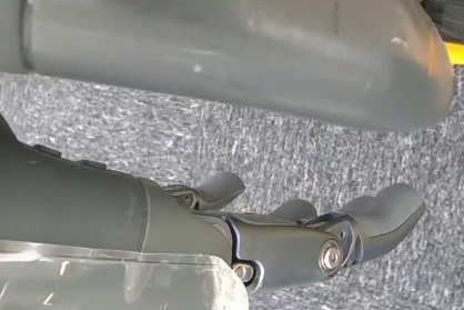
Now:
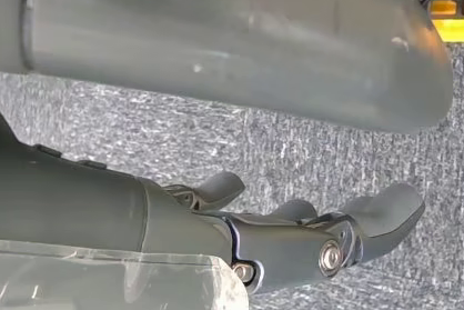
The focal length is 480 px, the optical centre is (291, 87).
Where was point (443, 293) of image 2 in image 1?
[368, 291]
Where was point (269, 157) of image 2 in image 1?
[221, 152]
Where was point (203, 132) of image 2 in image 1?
[161, 123]
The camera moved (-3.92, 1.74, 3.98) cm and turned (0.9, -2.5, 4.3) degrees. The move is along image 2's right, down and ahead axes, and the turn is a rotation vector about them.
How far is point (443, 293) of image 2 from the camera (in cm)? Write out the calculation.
Match in image 1: (368, 291)
Lens distortion: small
With the camera's turn undone = (368, 291) rotated by (-0.9, 2.5, -4.3) degrees = (406, 295)
Disparity in x = 406 - 443 = -37 px
Pixels from centre = 406 - 291 = 115 px
Depth = (focal length * move right - pixels from centre * move ahead) / disparity = (480 * (-3.92) - 115 * 3.98) / (-37) = (-1881.6 - 457.7) / (-37) = -2339.3 / (-37) = 63.2 cm
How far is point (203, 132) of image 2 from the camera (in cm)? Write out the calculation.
Match in image 1: (161, 123)
Lens distortion: small
With the camera's turn undone = (161, 123) rotated by (-0.9, 2.5, -4.3) degrees = (186, 139)
Disparity in x = 186 - 203 = -17 px
Pixels from centre = 186 - 291 = -105 px
Depth = (focal length * move right - pixels from centre * move ahead) / disparity = (480 * (-3.92) - (-105) * 3.98) / (-17) = (-1881.6 - (-417.9)) / (-17) = -1463.7 / (-17) = 86.1 cm
